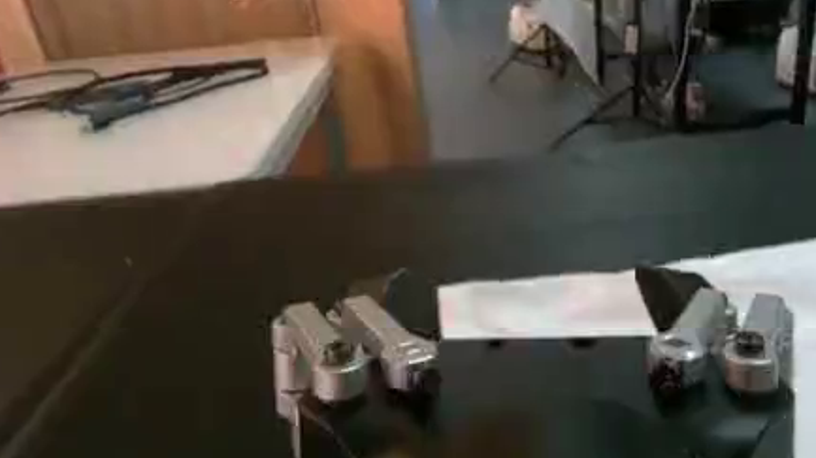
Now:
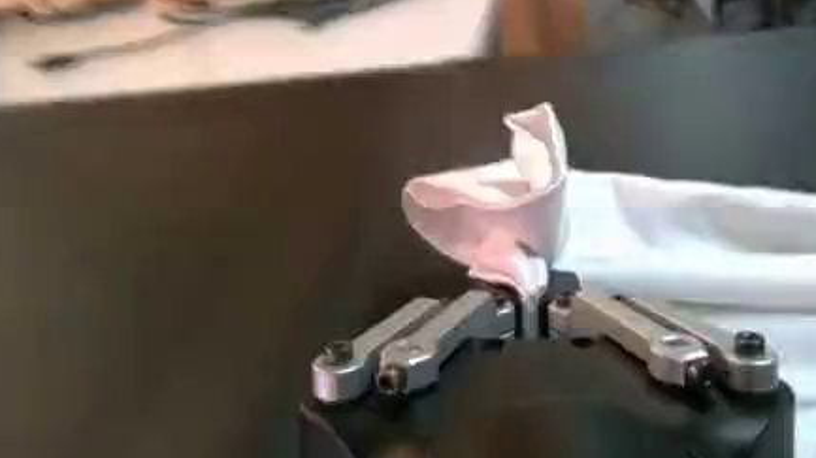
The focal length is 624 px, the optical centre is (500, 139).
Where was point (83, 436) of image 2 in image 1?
out of view
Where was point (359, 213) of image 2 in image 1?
[3, 428]
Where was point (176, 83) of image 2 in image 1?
out of view
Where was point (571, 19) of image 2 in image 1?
[411, 106]
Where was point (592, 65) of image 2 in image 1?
[366, 194]
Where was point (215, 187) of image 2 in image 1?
out of view
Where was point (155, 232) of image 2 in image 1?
out of view
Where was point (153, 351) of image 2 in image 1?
out of view
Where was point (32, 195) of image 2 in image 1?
out of view
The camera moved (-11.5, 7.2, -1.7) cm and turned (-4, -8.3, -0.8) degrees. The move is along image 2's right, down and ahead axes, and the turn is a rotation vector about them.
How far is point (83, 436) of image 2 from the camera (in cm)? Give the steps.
Match in image 1: out of view, so can't triangulate
Estimated depth ≈ 23.2 cm
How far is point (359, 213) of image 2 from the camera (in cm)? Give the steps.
Match in image 1: (3, 428)
Lens distortion: small
Corrected for the turn = (3, 428) rotated by (4, 8.3, 0.8) degrees = (144, 347)
Shift in x = 144 - 359 = -215 px
Pixels from centre = 144 - 500 = -356 px
Depth = (focal length × move right - pixels from centre × move ahead) / shift = (624 × (-11.5) - (-356) × (-1.7)) / (-215) = (-7176 - 605.2) / (-215) = -7781.2 / (-215) = 36.2 cm
